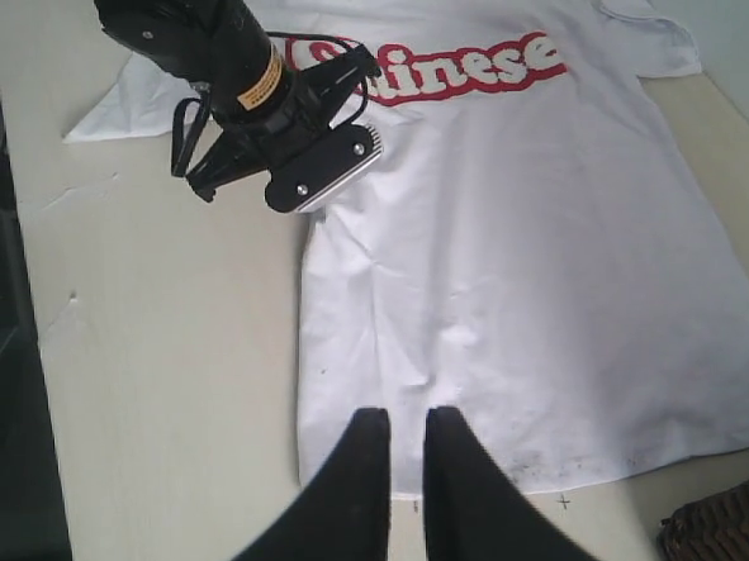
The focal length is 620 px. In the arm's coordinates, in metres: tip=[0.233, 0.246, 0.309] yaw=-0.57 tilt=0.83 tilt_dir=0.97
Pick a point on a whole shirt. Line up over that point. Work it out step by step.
Whole shirt: at (507, 253)
Where the gripper would land: (371, 558)
Error right in the image ≈ 0.104 m
Error up in the image ≈ 0.231 m
Image right, in the arm's axes = (cos(yaw), sin(yaw)) = (cos(-0.57), sin(-0.57)) = (0.842, -0.540)
Image up, in the arm's axes = (-sin(yaw), cos(yaw)) = (0.540, 0.842)
Move = error right × image right + error up × image up = 0.104 × (0.842, -0.540) + 0.231 × (0.540, 0.842) = (0.212, 0.138) m
Goal = tip + move = (0.233, 0.246) + (0.212, 0.138) = (0.445, 0.384) m
Distance to move = √(0.212² + 0.138²) = 0.253 m
Lined up to begin with (within 0.02 m)? 0.253 ≥ 0.02, so no
